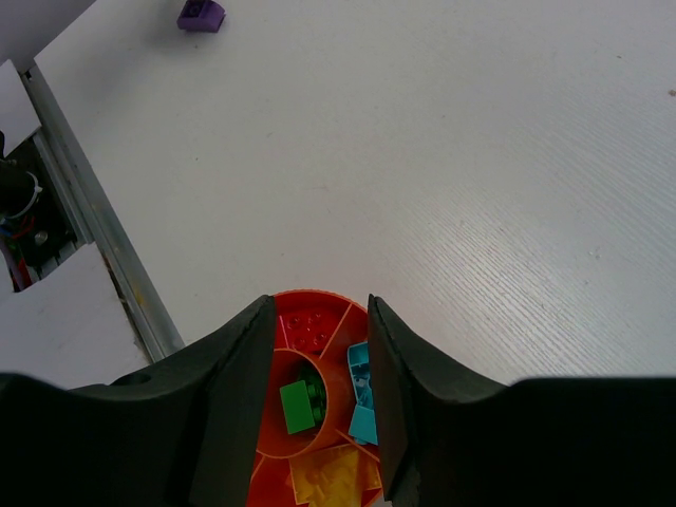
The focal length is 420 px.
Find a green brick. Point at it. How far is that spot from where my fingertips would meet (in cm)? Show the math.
Where the fingertips would meet: at (320, 305), depth ≈ 14.9 cm
Green brick: at (297, 407), depth ≈ 27.3 cm
Ahead = object depth − fingertip depth = 27.3 − 14.9 = 12.4 cm
Right of the fingertips ≈ -2.1 cm
Down from the fingertips ≈ 8.1 cm
Straight-line distance = √(ahead² + right² + down²) = √(12.4² + (-2.1)² + 8.1²) = 15.0 cm
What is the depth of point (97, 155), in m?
0.540
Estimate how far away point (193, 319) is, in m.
0.419
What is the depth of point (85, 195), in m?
0.527
